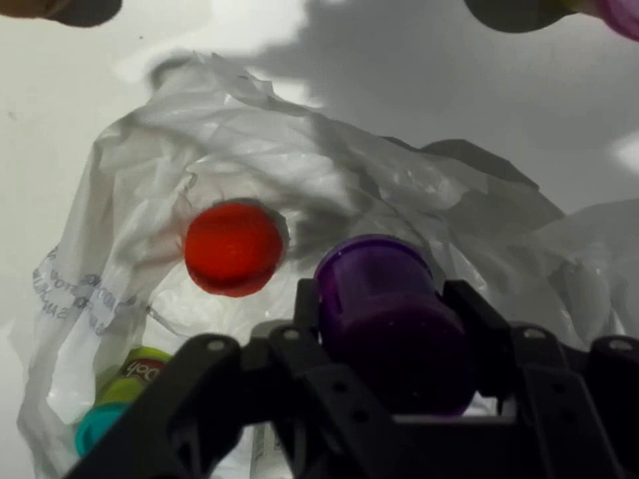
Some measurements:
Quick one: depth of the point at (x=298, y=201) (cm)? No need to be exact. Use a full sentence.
The point at (x=298, y=201) is at a depth of 23 cm.

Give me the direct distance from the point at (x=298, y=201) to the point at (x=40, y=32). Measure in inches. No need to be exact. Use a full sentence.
Measured point to point, the point at (x=298, y=201) and the point at (x=40, y=32) are 5 in apart.

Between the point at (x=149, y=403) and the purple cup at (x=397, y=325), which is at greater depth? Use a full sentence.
From the camera's viewpoint, the farther of the point at (x=149, y=403) and the purple cup at (x=397, y=325) is the purple cup at (x=397, y=325).

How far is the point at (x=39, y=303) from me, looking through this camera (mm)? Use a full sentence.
Looking through the camera, the point at (x=39, y=303) is about 208 mm away.

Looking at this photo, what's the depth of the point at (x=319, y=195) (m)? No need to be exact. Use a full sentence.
Relative to the camera, the point at (x=319, y=195) sits at a depth of 0.23 m.

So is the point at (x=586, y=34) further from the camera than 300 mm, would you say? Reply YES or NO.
NO.

